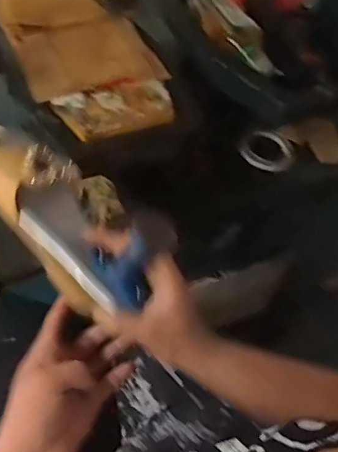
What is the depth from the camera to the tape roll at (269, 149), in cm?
88.2
